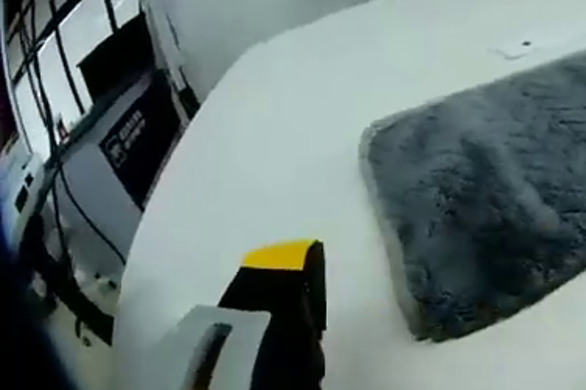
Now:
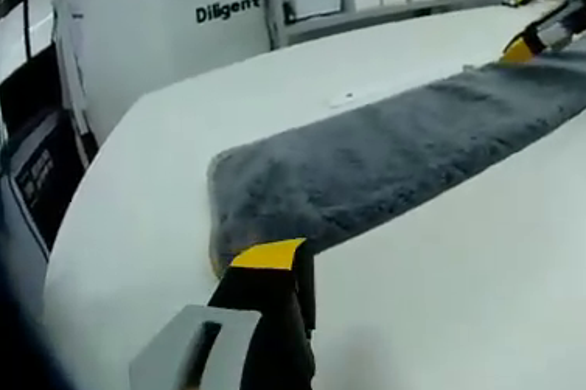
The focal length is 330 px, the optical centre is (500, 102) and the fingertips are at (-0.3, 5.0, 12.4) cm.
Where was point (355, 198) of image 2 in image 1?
out of view
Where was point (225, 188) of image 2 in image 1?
[395, 175]
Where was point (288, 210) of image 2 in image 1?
[518, 219]
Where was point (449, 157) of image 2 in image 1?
out of view
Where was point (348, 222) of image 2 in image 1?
out of view
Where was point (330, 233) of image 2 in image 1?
out of view
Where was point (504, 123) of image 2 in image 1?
out of view
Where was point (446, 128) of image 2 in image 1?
out of view
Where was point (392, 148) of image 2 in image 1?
out of view
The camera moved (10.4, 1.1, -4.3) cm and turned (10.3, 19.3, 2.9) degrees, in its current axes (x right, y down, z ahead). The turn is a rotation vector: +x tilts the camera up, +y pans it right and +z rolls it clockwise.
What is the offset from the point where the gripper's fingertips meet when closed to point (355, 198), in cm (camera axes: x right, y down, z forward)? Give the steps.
In image 1: out of view, so can't triangulate
Estimated depth ≈ 20.0 cm
Right of the camera ≈ -9.7 cm
Down from the camera ≈ 6.4 cm
Offset = (right, down, depth) - fingertips = (-9.7, 6.4, 20.0) - (-0.3, 5.0, 12.4) = (-9.4, 1.4, 7.6) cm
If I closed now, would that point be between the fingertips? no
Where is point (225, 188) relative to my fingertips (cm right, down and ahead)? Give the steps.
In image 1: (395, 175)
Lens distortion: too large to triangulate
Estimated depth ≈ 18.9 cm
Right of the camera ≈ -22.1 cm
Down from the camera ≈ 6.9 cm
Offset = (right, down, depth) - fingertips = (-22.1, 6.9, 18.9) - (-0.3, 5.0, 12.4) = (-21.8, 1.9, 6.5) cm
If I closed now, would that point be between the fingertips? no
